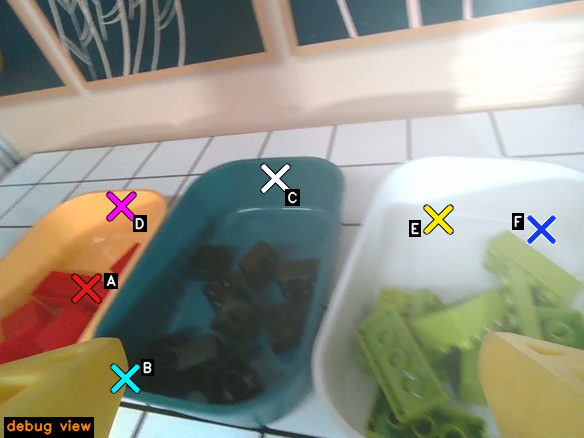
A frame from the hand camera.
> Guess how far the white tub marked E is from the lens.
34.2 cm or so.
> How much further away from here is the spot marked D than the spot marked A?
About 6.5 cm further away.
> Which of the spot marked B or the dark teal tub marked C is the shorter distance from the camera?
It looks like the spot marked B is nearer.
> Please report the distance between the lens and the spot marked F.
About 30.5 cm from the camera.
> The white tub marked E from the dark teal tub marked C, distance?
approx 16.8 cm
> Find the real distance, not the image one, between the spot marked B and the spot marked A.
approx 29.2 cm
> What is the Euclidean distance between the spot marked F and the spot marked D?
About 42.0 cm apart.
